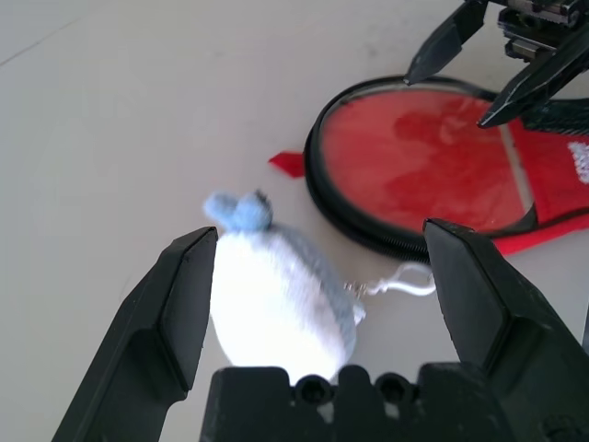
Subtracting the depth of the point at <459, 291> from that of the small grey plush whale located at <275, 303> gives 5 centimeters.
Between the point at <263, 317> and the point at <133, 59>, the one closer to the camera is the point at <263, 317>.
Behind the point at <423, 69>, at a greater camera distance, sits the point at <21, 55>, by 12 centimeters.
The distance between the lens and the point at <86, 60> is 42 centimeters.
